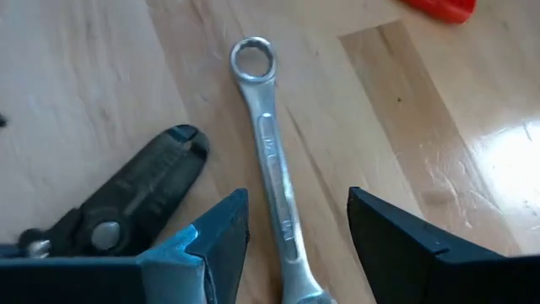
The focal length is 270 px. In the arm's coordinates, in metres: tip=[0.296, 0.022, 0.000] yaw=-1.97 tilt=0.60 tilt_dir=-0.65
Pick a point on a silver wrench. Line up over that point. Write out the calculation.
Silver wrench: at (269, 144)
Spot straight below the gripper: (296, 200)
Error right in the picture ≈ -0.012 m
Error up in the picture ≈ 0.024 m
Picture right, in the arm's axes = (cos(yaw), sin(yaw)) = (cos(-1.97), sin(-1.97)) = (-0.389, -0.921)
Picture up, in the arm's axes = (-sin(yaw), cos(yaw)) = (0.921, -0.389)
Move = error right × picture right + error up × picture up = -0.012 × (-0.389, -0.921) + 0.024 × (0.921, -0.389) = (0.027, 0.002) m
Target = tip + move = (0.296, 0.022) + (0.027, 0.002) = (0.323, 0.024) m
Length of the move = √(0.027² + 0.002²) = 0.027 m
Lined up already (within 0.02 m)? 0.027 ≥ 0.02, so no
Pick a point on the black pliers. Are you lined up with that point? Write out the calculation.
Black pliers: at (126, 207)
Spot straight below the gripper: (296, 200)
Error right in the picture ≈ -0.066 m
Error up in the picture ≈ -0.004 m
Picture right, in the arm's axes = (cos(yaw), sin(yaw)) = (cos(-1.97), sin(-1.97)) = (-0.389, -0.921)
Picture up, in the arm's axes = (-sin(yaw), cos(yaw)) = (0.921, -0.389)
Move = error right × picture right + error up × picture up = -0.066 × (-0.389, -0.921) + (-0.004) × (0.921, -0.389) = (0.022, 0.062) m
Target = tip + move = (0.296, 0.022) + (0.022, 0.062) = (0.318, 0.084) m
Length of the move = √(0.022² + 0.062²) = 0.066 m
Lined up (within 0.02 m)? 0.066 ≥ 0.02, so no
